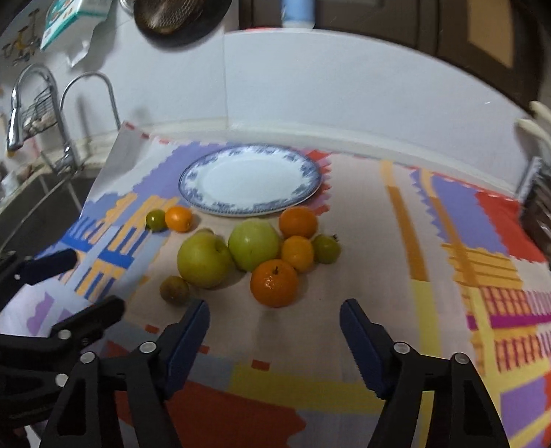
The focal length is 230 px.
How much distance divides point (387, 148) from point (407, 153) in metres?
0.043

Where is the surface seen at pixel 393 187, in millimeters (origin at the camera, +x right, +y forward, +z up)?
(200, 349, 65)

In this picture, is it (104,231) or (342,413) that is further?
(104,231)

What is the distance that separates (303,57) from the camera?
12.62 inches

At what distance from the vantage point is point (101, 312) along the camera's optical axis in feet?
0.297

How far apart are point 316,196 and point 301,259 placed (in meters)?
0.142

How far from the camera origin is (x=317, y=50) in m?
0.307

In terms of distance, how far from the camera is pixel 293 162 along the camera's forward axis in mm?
380

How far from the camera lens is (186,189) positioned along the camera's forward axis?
1.020 feet

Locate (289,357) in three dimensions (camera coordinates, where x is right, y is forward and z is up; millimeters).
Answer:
(11, 154, -102)

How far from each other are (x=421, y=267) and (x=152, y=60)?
2.002 feet

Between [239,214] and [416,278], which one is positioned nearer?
[416,278]

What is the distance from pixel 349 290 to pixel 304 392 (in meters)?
0.104

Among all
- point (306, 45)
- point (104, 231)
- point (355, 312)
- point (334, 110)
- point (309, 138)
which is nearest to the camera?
point (355, 312)

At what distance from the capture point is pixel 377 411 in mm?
113

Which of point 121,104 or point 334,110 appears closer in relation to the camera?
point 334,110

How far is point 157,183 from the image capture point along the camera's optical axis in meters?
0.353

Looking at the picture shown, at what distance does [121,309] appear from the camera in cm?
10.5

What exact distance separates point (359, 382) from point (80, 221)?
435mm

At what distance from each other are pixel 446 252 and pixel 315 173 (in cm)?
22.1

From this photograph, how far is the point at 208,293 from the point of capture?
19.7 centimetres

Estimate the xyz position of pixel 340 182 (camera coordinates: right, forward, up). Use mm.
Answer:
(104, 349, 67)

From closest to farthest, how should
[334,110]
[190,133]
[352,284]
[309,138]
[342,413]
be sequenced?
[342,413], [352,284], [334,110], [309,138], [190,133]
